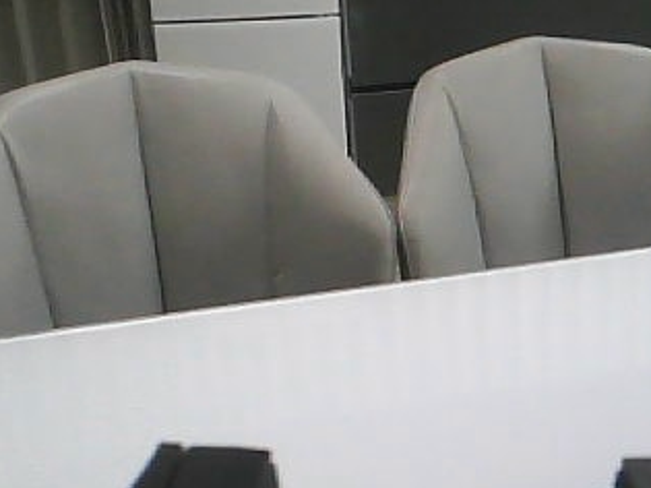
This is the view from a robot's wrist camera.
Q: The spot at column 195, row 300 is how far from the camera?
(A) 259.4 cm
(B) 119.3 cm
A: B
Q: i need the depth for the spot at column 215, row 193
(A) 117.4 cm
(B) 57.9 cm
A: A
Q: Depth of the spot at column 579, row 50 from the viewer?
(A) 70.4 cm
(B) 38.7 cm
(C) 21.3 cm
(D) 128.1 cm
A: D
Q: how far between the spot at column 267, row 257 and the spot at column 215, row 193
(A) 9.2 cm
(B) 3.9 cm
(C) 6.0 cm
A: A
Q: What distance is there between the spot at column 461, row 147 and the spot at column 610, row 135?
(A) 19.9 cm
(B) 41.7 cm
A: A
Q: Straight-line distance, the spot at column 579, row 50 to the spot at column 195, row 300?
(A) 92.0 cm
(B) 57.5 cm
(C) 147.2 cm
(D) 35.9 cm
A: B
